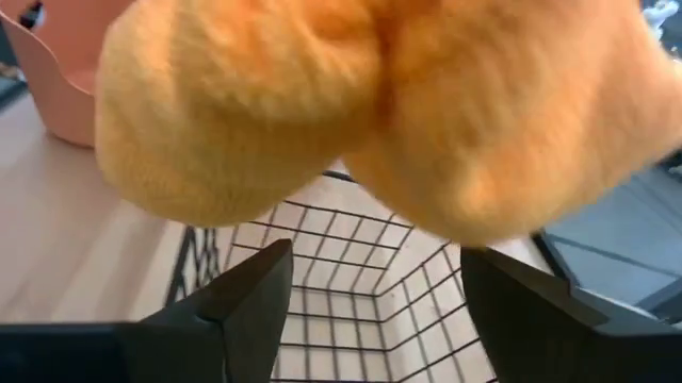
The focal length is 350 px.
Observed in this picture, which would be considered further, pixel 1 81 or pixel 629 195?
pixel 629 195

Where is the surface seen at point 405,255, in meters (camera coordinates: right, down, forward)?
(0.077, 0.077, 0.427)

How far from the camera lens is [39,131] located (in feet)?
1.12

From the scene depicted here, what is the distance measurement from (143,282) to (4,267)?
0.09 metres

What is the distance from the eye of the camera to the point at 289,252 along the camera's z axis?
9.9cm

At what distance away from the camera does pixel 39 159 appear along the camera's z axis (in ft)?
1.05

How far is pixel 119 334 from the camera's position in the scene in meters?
0.03

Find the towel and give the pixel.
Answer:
(372, 106)

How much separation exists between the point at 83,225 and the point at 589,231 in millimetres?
3342

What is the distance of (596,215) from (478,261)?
12.197 feet

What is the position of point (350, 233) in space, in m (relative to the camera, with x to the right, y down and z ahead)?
(0.009, 0.048, 0.415)

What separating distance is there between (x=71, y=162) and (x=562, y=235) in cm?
294.1

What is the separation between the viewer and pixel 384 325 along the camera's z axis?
341 millimetres

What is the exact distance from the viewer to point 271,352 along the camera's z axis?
0.09m

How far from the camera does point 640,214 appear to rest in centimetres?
344.0

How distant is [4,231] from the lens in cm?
26.3

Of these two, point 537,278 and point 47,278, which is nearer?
point 537,278

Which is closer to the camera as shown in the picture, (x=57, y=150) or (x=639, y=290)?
(x=57, y=150)
